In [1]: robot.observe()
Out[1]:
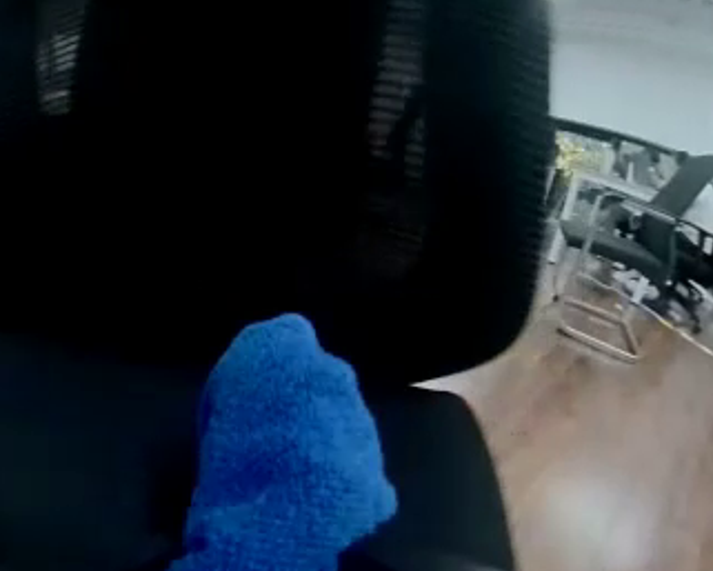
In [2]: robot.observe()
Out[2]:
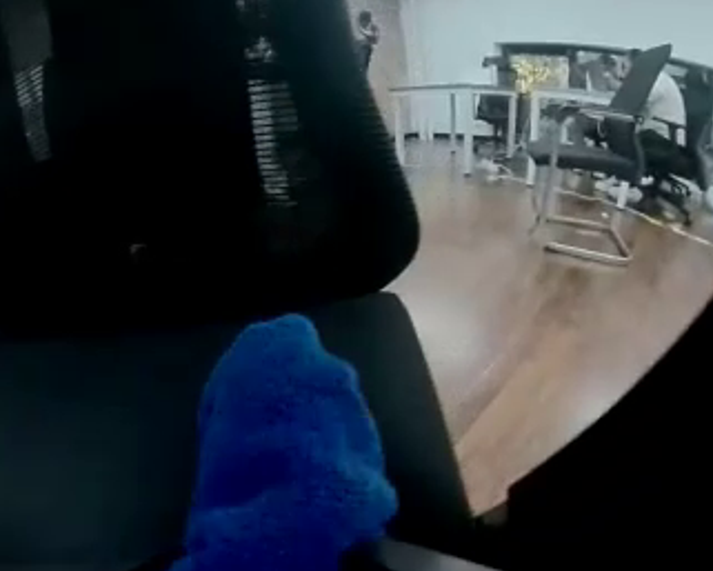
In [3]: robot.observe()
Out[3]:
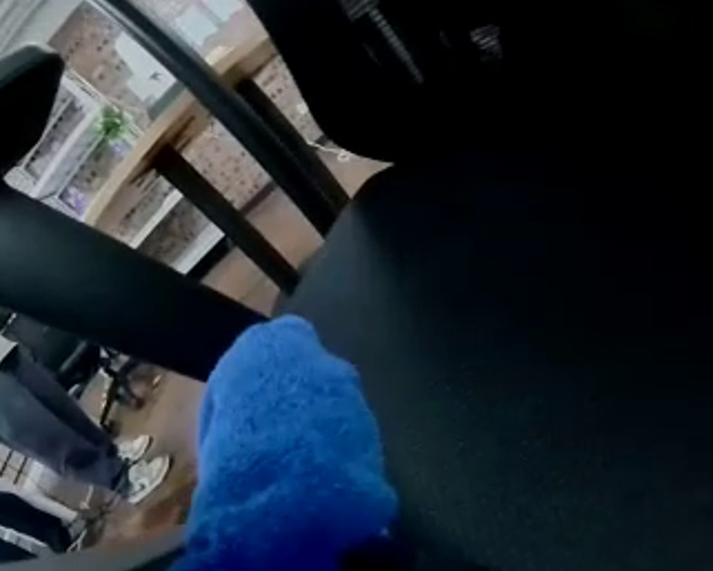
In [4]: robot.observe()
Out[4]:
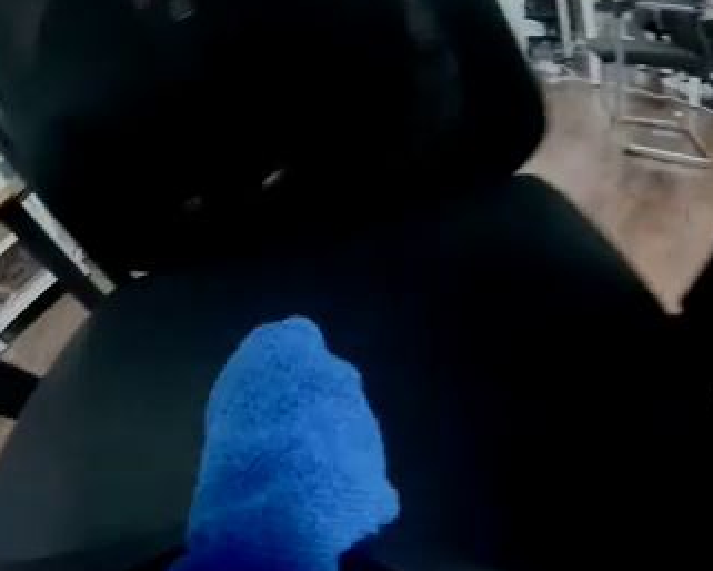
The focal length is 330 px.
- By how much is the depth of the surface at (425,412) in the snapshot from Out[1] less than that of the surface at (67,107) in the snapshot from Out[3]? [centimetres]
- 179.0 centimetres
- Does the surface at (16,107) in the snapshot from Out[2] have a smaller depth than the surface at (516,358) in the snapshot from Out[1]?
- Yes
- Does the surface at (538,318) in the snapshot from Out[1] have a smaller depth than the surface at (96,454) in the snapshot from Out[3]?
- No
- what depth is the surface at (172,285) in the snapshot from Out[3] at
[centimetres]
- Roughly 17.4 centimetres
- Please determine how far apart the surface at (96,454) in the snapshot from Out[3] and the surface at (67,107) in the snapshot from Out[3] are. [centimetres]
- Roughly 267.2 centimetres
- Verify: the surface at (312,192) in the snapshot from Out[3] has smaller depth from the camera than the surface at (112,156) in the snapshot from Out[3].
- Yes
